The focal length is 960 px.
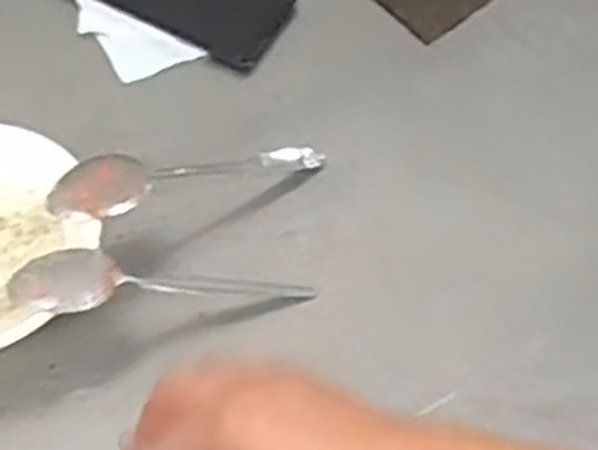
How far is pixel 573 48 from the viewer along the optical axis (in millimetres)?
679

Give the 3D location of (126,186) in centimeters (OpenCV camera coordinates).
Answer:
(-9.8, -2.2, 55.3)

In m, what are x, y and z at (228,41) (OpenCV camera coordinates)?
(-0.049, -0.129, 0.668)

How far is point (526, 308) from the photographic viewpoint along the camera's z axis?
22.72 inches

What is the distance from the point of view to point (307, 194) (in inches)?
24.10

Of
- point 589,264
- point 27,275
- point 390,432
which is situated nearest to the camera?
point 390,432

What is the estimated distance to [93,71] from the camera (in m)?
0.658

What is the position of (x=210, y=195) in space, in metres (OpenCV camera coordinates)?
(-0.055, -0.019, 0.609)

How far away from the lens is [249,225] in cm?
60.4

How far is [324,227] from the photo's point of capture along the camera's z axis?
60.5 centimetres

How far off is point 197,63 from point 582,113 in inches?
10.65

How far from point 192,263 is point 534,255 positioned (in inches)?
8.36

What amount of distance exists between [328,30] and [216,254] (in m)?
0.190

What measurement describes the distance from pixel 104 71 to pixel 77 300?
0.668 ft

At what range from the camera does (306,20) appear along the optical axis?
0.682 m

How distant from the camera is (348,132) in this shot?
0.633 meters

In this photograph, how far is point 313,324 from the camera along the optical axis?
578 millimetres

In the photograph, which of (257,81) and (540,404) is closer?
(540,404)

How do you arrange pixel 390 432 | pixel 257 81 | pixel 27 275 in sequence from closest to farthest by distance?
pixel 390 432
pixel 27 275
pixel 257 81

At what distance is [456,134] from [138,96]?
21.6 centimetres

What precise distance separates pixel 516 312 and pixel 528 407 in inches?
2.29

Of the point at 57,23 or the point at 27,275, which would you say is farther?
the point at 57,23

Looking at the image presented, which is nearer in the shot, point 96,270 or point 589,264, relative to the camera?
point 96,270
